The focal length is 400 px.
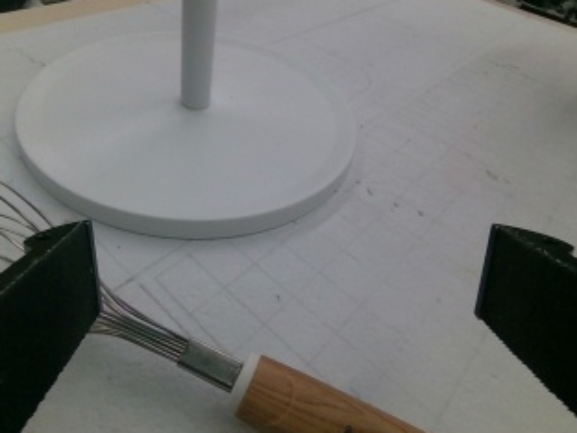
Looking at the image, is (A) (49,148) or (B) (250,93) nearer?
(A) (49,148)

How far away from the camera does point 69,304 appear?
78 mm

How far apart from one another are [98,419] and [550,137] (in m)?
0.356

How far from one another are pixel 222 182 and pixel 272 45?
8.06 inches

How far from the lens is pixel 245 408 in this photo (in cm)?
13.0

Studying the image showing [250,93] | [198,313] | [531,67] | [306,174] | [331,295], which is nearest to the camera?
[198,313]

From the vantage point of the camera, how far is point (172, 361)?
150 mm

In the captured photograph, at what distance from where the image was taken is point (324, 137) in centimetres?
25.5

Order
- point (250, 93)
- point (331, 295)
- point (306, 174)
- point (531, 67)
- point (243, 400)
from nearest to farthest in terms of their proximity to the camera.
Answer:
point (243, 400) → point (331, 295) → point (306, 174) → point (250, 93) → point (531, 67)

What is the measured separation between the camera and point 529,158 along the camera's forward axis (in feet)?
0.995

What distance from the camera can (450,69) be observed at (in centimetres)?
39.0

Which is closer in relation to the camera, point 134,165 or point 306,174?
point 134,165

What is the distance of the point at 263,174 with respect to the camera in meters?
0.219

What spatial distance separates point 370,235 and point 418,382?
0.252 ft

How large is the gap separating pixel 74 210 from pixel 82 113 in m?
0.073

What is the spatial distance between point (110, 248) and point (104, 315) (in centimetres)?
4.3

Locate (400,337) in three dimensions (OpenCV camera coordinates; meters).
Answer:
(0.048, 0.052, 0.178)

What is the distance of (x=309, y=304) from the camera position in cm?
18.0

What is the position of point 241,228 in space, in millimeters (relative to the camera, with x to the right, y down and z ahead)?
(-24, 6, 197)

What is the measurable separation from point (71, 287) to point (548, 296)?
0.311 ft

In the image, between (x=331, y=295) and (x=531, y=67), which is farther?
(x=531, y=67)

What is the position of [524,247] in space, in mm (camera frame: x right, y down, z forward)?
(49, 6, 89)

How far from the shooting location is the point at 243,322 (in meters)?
0.167
